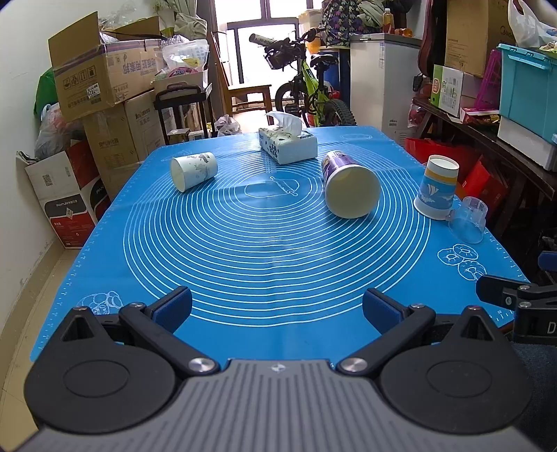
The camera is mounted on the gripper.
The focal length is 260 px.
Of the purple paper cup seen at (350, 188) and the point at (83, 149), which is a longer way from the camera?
That would be the point at (83, 149).
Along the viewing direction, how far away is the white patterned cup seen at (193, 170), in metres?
Roughly 0.446 m from the viewpoint.
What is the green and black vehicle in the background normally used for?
It is a bicycle, which is normally used for riding from place to place by pedaling.
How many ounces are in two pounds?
There are 32 ounces in two pounds.
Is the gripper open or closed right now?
The gripper is open, with its two black fingers spread apart.
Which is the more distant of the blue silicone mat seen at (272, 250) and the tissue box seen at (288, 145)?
My answer is the tissue box.
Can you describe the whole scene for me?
A table with a blue covering stands in a cluttered room, with a tissue box and several cups on it, some upright and some on their sides. Cardboard boxes are stacked to the left, and a bicycle, a white cabinet and more stored items are in the background. Black gripper fingers are visible at the bottom of the view.
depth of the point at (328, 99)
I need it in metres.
1.112 m.
